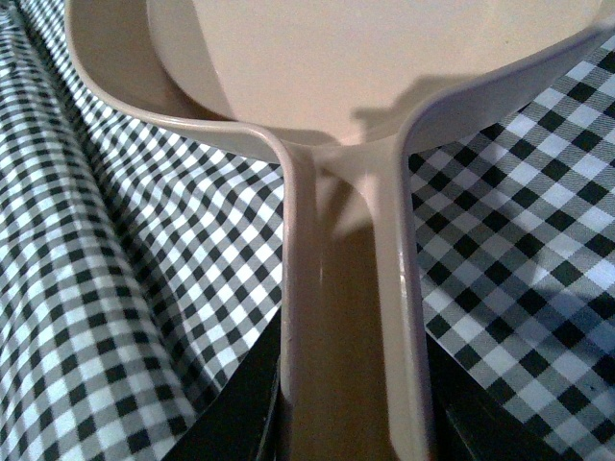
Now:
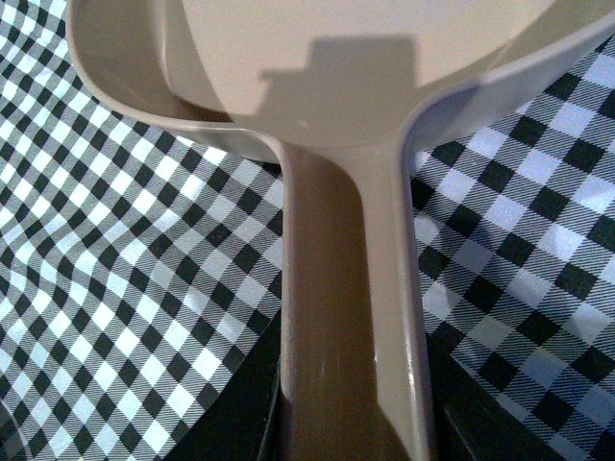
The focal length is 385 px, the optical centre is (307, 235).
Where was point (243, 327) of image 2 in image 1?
hidden
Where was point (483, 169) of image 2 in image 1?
[546, 164]
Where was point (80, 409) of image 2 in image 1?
[222, 293]
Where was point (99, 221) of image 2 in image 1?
[257, 171]
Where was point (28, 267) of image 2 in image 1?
[203, 195]
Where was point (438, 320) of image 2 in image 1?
[493, 261]
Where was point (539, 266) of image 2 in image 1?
[575, 233]
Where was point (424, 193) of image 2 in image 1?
[498, 176]
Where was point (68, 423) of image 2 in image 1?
[212, 301]
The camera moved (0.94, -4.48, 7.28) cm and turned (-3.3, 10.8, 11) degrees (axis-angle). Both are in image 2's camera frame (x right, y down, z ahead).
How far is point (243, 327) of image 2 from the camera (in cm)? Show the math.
Same point in image 1: hidden, so can't triangulate
Estimated depth ≈ 16.6 cm
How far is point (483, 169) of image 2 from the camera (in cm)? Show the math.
Same point in image 1: (546, 164)
Lens distortion: small
Corrected for the turn = (546, 164) rotated by (3.3, -10.8, -11) degrees = (440, 113)
Shift in y = 113 - 169 = -56 px
Pixels from centre = 113 - 235 = -122 px
Depth = (focal length * move down - pixels from centre * move ahead) / shift = (385 * (-4.48) - (-122) * 7.28) / (-56) = (-1724.8 - (-888.16)) / (-56) = -836.64 / (-56) = 14.9 cm
